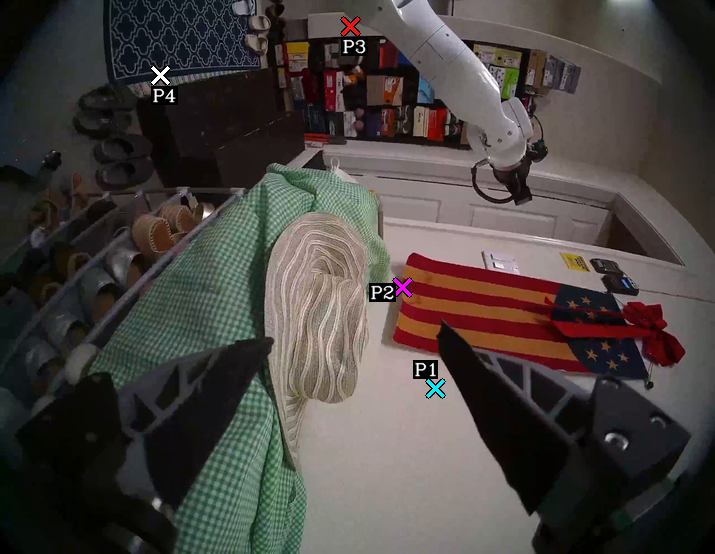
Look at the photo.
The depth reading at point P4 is 97.5 cm.
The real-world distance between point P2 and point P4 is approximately 135.1 cm.
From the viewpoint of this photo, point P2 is 79.2 cm away.
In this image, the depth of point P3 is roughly 162.7 cm.
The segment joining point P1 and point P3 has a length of 221.3 cm.
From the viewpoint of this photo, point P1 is 57.6 cm away.
